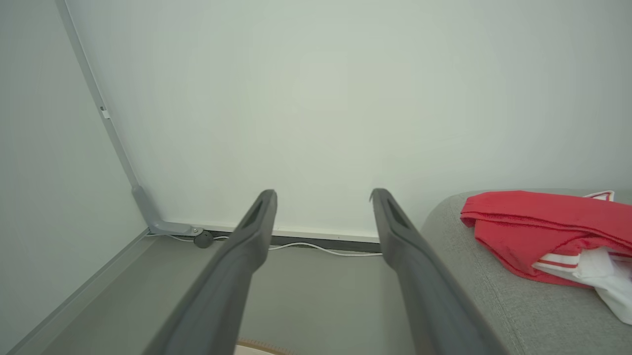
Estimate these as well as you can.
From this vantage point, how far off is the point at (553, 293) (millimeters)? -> 225 millimeters
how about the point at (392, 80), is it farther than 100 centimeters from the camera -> No
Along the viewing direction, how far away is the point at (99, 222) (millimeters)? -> 621 millimeters
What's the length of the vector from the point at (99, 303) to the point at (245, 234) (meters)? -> 0.802 meters
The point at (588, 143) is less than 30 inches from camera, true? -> Yes
